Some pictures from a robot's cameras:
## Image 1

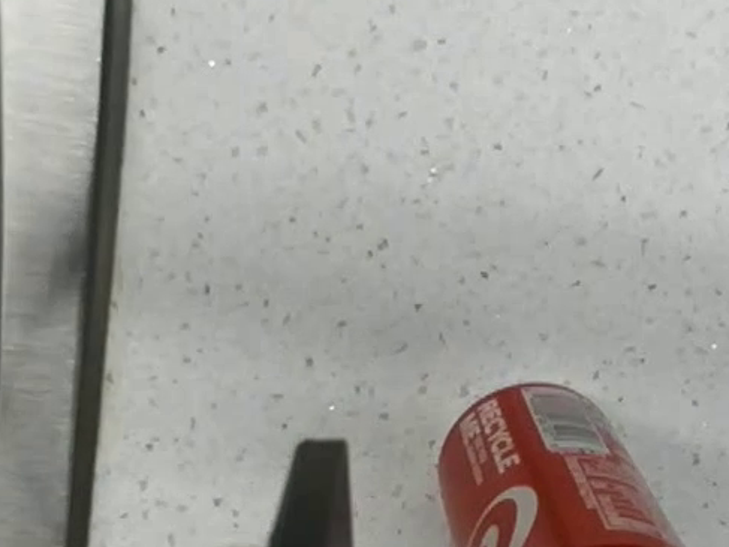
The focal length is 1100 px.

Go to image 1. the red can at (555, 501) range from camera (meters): 0.262
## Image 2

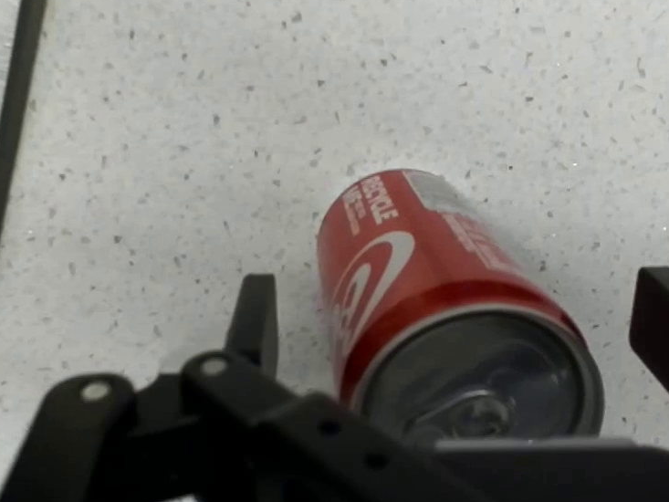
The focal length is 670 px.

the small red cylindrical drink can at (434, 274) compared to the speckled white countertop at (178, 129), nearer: small red cylindrical drink can
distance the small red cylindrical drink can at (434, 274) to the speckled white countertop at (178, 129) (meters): 0.107
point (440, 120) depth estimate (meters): 0.222
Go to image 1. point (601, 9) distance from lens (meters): 0.298
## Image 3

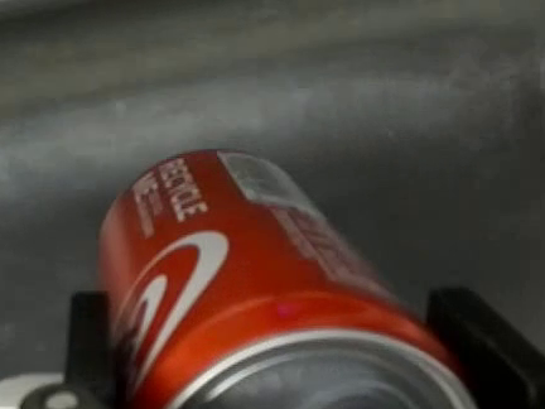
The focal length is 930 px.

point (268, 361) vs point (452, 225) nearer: point (268, 361)
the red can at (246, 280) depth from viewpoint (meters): 0.147
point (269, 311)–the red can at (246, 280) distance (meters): 0.011
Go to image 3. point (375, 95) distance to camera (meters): 0.321
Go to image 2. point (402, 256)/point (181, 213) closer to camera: point (402, 256)
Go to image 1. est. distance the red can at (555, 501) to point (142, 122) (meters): 0.146
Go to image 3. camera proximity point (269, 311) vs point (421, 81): point (269, 311)
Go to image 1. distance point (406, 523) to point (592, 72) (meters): 0.147
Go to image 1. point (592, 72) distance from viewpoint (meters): 0.303
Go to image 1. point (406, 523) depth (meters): 0.341
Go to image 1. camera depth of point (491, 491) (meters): 0.282
